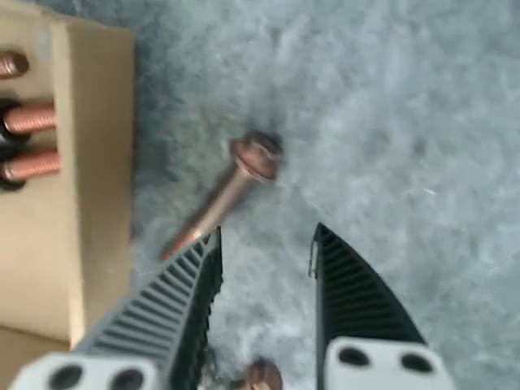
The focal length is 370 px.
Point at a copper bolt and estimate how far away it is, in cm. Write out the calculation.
Pixel: (13, 62)
Endpoints: (14, 51), (14, 77)
Apparent size = 77 − 51 = 26 px
Actual size ≈ 1.0 cm
Depth = focal length × actual size ÷ apparent size = 370 × 1.0 ÷ 26 = 14.2 cm
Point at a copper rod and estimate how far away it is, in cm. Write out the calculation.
Pixel: (31, 118)
Endpoints: (27, 106), (32, 131)
Apparent size = √((32 − 27)² + (131 − 106)²) = 25 px
Actual size ≈ 1.0 cm
Depth = focal length × actual size ÷ apparent size = 370 × 1.0 ÷ 25 = 14.8 cm
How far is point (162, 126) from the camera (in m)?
0.152
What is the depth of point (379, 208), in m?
0.142
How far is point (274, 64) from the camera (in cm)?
13.7
